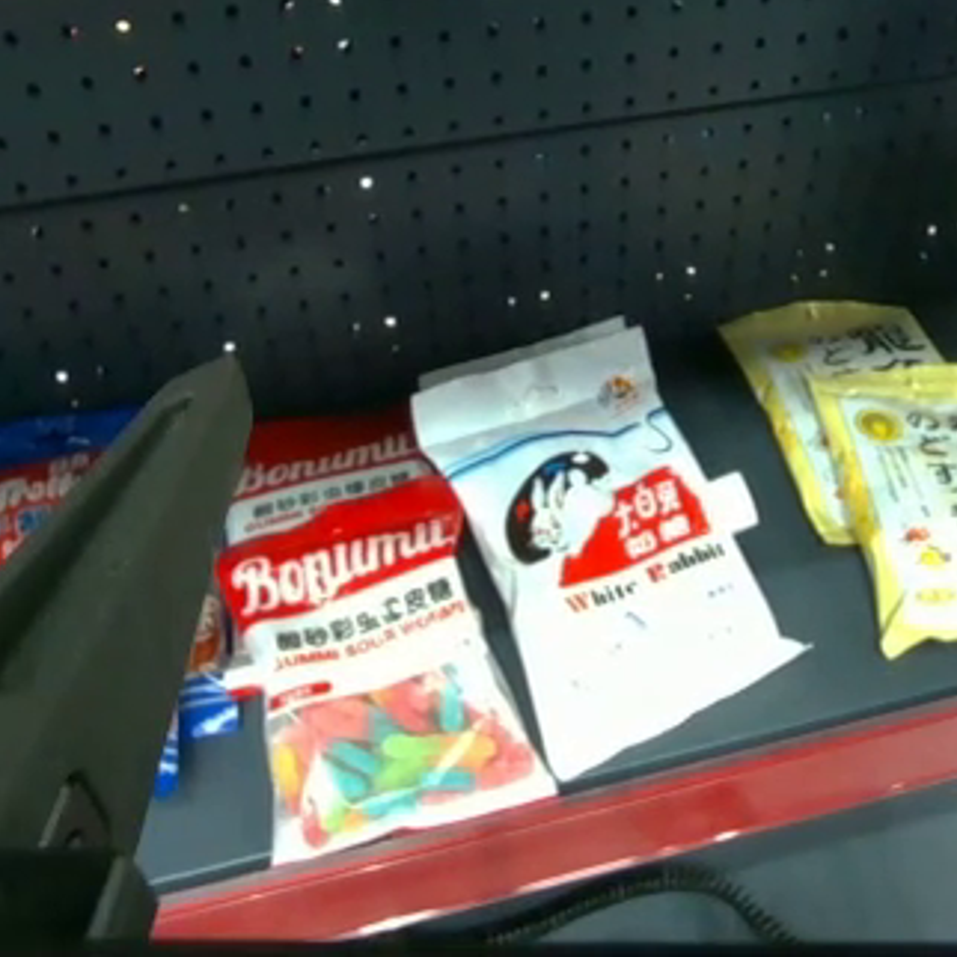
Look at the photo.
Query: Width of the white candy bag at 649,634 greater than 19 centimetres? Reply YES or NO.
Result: NO
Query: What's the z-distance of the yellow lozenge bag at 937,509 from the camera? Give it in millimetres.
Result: The camera is 526 millimetres from the yellow lozenge bag at 937,509.
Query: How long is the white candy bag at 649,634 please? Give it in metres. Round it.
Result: It's about 0.21 metres long.
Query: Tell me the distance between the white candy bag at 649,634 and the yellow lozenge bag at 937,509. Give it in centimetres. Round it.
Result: Best guess: 18 centimetres.
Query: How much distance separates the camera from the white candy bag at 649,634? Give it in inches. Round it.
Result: About 19 inches.
